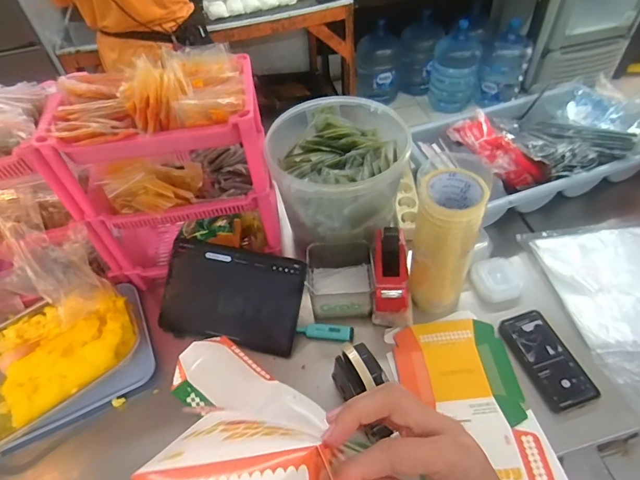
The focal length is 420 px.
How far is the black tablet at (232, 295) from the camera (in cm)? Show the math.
Opposite edges: (165, 283), (300, 310)
True span ≈ 24.1 cm
Span in the image = √((300 − 165)² + (310 − 283)²) = 138 px
Distance from the camera = focal length × true span ÷ span in the image = 420 × 24.1 ÷ 138 = 73.3 cm
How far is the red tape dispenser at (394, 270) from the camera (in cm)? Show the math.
Opposite edges: (392, 226), (392, 327)
True span ≈ 17.7 cm
Span in the image = 327 − 226 = 101 px
Distance from the camera = focal length × true span ÷ span in the image = 420 × 17.7 ÷ 101 = 73.6 cm
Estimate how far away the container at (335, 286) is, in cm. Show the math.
Opposite edges: (339, 243), (339, 318)
True span ≈ 13.5 cm
Span in the image = 318 − 243 = 75 px
Distance from the camera = focal length × true span ÷ span in the image = 420 × 13.5 ÷ 75 = 75.6 cm
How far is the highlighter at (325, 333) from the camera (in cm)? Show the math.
Opposite edges: (296, 329), (353, 334)
True span ≈ 9.9 cm
Span in the image = √((353 − 296)² + (334 − 329)²) = 57 px
Distance from the camera = focal length × true span ÷ span in the image = 420 × 9.9 ÷ 57 = 72.9 cm
